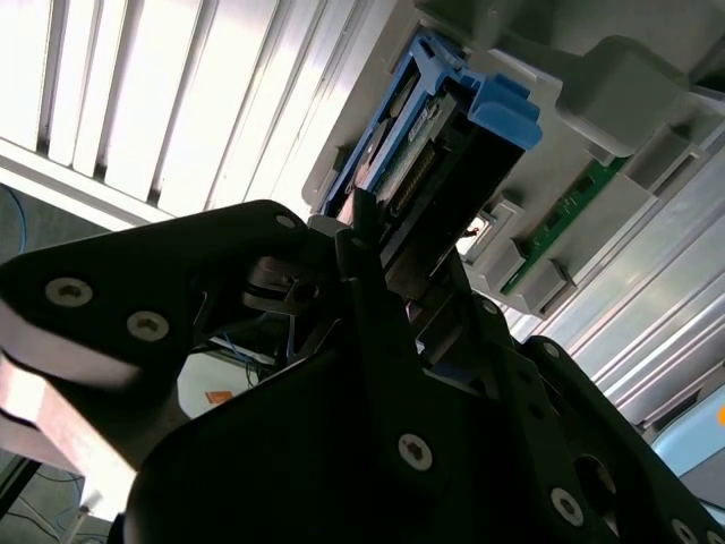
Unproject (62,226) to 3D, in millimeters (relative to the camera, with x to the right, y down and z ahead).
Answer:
(-868, -127, 1294)

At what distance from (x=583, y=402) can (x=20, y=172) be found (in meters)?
0.38

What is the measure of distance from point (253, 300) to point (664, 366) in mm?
402

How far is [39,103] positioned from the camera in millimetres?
293

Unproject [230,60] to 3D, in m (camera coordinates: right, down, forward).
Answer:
(-0.080, -0.128, 0.272)

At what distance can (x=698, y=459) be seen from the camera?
0.38 m

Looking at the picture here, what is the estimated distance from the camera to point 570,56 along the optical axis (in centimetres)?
15.9

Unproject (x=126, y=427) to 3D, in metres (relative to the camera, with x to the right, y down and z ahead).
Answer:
(-0.034, 0.023, 0.065)

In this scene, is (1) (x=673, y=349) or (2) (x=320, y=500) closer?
(2) (x=320, y=500)

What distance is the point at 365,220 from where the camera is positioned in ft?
0.45

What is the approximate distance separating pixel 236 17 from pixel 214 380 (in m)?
1.30

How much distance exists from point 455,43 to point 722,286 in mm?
275

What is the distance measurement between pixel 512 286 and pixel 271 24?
0.739 ft

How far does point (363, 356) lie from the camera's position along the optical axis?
7.9 cm

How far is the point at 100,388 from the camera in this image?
0.07 meters

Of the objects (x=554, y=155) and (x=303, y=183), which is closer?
(x=554, y=155)

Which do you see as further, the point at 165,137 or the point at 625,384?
the point at 625,384

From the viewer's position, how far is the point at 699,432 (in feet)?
1.20

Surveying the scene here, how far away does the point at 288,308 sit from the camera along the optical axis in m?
0.12

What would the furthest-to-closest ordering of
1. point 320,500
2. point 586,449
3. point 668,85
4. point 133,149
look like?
point 133,149, point 668,85, point 586,449, point 320,500

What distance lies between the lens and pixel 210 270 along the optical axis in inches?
3.61

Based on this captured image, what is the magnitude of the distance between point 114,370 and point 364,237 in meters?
0.07

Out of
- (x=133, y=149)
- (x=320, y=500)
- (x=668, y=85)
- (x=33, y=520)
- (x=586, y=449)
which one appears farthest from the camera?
(x=33, y=520)
